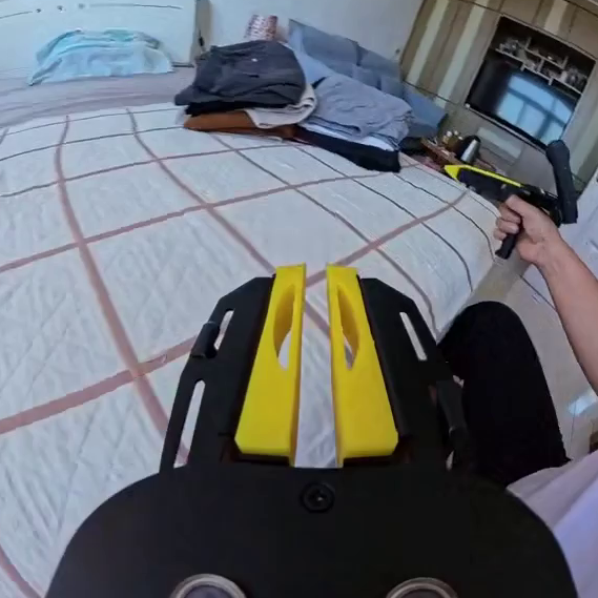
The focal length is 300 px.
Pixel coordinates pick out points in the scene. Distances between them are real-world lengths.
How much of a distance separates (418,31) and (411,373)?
193.37 inches

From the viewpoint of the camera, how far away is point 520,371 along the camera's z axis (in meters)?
0.444

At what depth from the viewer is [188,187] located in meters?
0.474

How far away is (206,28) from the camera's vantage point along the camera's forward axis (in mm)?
1660

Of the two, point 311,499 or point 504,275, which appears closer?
point 311,499

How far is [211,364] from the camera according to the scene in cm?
8.2

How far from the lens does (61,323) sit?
244mm

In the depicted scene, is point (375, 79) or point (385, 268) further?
point (375, 79)

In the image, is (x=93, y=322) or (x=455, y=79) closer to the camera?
(x=93, y=322)

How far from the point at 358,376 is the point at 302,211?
455 mm

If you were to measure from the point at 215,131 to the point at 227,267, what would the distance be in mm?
570

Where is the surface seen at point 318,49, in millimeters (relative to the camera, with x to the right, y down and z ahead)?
(175, -2264, 2099)

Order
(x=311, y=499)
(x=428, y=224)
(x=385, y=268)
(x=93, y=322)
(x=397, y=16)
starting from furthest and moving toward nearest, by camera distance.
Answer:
(x=397, y=16), (x=428, y=224), (x=385, y=268), (x=93, y=322), (x=311, y=499)

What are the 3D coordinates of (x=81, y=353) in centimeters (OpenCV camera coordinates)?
(-20.4, 5.5, 23.3)

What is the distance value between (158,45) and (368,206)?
2.141 meters

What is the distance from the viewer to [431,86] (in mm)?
3155

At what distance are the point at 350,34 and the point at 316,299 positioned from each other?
3664mm

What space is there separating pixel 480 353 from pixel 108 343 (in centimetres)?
56.7

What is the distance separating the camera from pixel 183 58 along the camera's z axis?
1.645 m

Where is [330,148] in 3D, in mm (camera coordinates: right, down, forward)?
(92, -439, 793)

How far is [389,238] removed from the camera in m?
0.518

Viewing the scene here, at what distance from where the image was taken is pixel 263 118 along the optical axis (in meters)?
0.691

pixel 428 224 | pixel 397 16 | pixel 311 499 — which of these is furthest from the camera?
pixel 397 16
